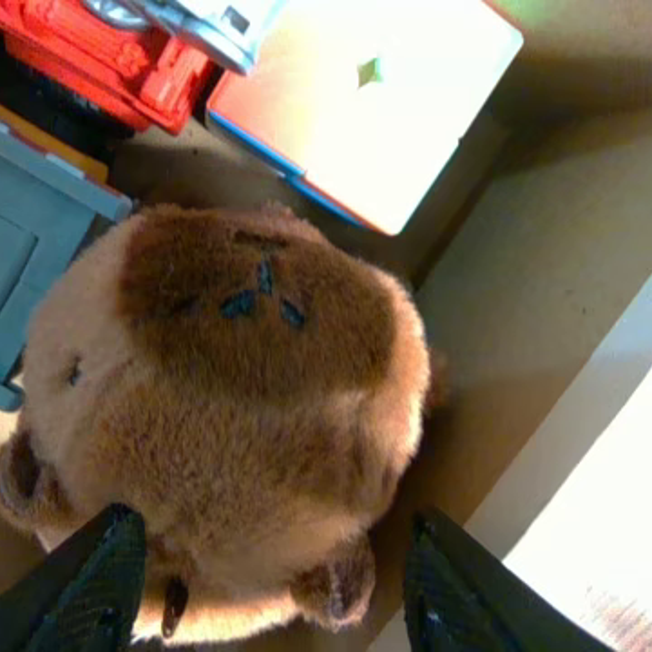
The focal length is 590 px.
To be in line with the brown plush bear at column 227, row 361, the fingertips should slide 0.4 centimetres left.
